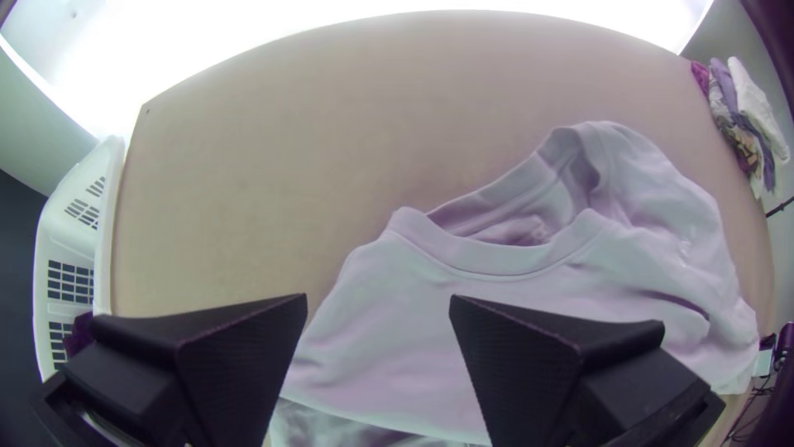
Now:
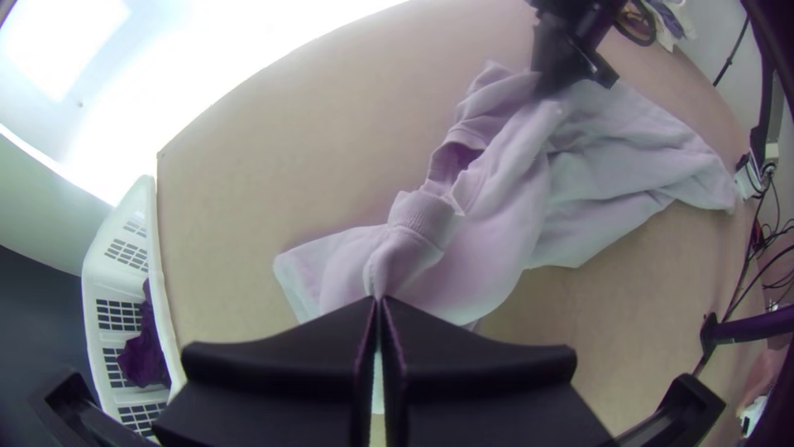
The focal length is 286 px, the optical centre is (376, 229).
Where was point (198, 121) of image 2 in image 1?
[205, 77]
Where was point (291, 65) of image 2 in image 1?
[370, 38]
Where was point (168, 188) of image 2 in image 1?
[137, 172]
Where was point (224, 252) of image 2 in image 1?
hidden
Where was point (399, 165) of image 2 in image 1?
hidden
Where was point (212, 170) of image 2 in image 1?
[200, 177]
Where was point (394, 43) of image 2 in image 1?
[537, 74]
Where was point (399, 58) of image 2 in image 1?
[545, 105]
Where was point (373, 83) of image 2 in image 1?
[505, 133]
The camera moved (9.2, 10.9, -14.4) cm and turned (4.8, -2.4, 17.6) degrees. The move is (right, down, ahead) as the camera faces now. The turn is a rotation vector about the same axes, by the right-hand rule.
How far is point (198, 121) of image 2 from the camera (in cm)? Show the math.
Match in image 1: (205, 77)
Lens distortion: too large to triangulate
Estimated depth ≈ 42.7 cm
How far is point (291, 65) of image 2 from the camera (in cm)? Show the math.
Match in image 1: (370, 38)
Lens distortion: too large to triangulate
Estimated depth ≈ 41.1 cm
